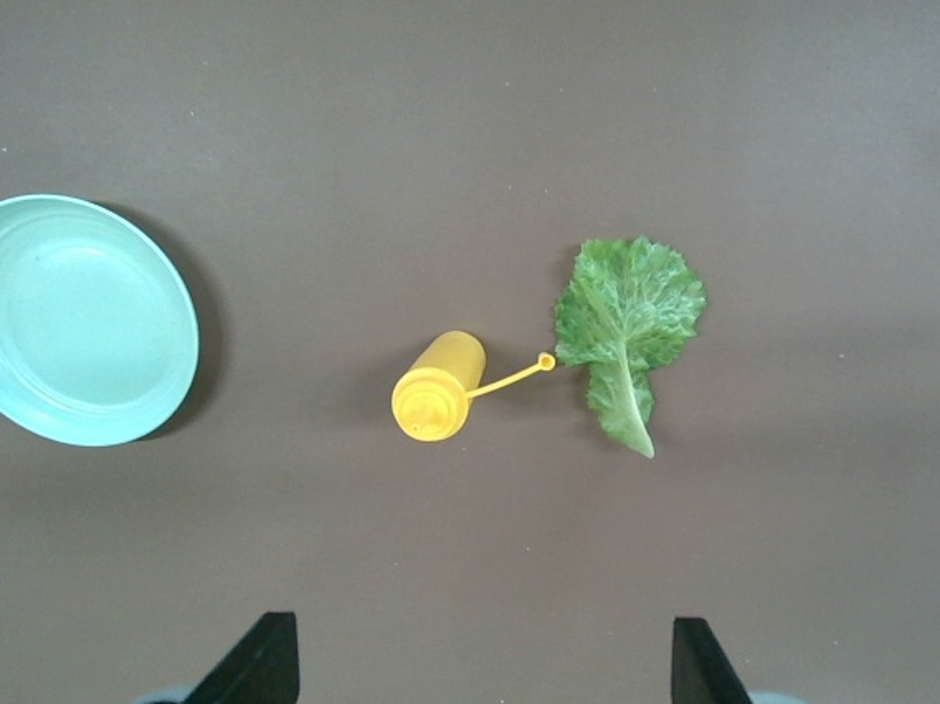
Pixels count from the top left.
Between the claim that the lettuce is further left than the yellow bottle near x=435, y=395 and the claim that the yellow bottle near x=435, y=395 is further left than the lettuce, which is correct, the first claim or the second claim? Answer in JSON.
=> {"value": "the second claim"}
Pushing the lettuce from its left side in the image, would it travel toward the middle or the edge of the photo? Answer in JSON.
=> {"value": "the edge"}
